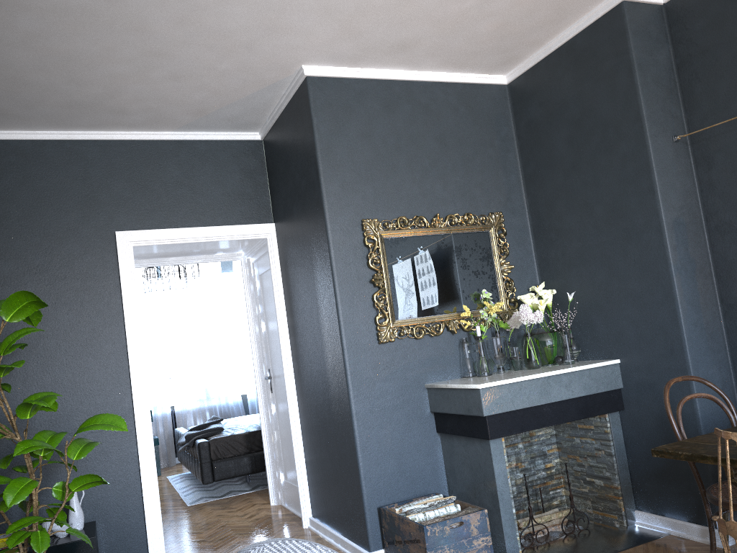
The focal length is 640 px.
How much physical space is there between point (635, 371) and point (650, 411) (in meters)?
0.23

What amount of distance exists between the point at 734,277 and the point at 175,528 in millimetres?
4449

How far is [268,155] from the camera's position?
4857mm

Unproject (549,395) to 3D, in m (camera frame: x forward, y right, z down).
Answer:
(3.58, 1.02, 0.61)

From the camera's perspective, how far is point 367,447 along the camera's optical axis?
3.76 meters

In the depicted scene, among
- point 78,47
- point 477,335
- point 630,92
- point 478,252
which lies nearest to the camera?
point 78,47

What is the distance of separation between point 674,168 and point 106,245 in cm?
363

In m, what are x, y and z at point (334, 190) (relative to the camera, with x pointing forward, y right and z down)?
(3.90, -0.21, -0.59)

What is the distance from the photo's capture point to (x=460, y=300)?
4120 mm

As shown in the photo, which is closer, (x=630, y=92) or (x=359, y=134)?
(x=630, y=92)

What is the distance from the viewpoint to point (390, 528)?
357 cm

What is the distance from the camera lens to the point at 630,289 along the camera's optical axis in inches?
145

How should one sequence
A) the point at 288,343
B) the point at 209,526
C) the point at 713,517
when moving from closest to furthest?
1. the point at 713,517
2. the point at 288,343
3. the point at 209,526

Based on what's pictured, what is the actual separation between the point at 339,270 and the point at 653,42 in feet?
7.20

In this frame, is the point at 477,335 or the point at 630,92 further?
the point at 477,335

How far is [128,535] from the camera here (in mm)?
4225

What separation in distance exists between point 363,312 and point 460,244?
831 millimetres

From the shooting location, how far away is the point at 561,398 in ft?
11.8

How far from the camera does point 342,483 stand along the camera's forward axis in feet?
13.1

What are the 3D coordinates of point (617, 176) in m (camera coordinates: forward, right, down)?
(3.69, 1.44, -0.64)

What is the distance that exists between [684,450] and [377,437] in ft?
6.09

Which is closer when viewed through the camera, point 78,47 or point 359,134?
point 78,47

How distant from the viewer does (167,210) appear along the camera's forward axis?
4.61 meters
